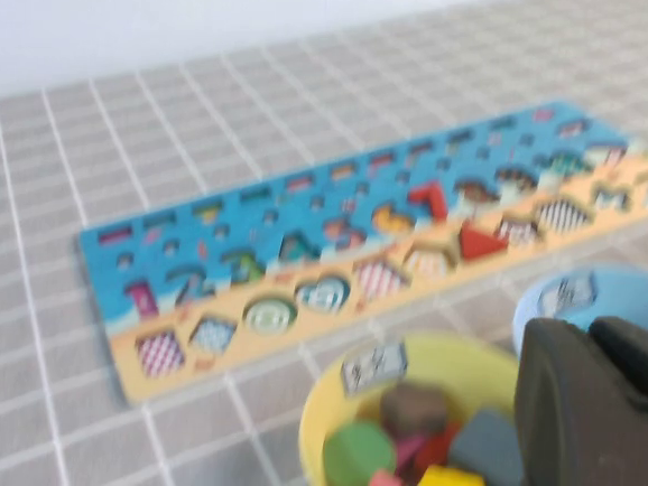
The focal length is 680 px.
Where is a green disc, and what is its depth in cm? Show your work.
Location: (359, 449)
Endpoints: (323, 454), (395, 454)
Size in pixels = 395 - 323 = 72 px
True size ≈ 3.3 cm
Distance from the camera = focal length * true size / size in pixels = 680 * 3.3 / 72 = 31.2 cm
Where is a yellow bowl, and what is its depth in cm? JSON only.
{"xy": [475, 373], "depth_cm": 33.8}
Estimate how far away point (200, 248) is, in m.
0.471
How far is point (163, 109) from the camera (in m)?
0.644
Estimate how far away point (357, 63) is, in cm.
70.6
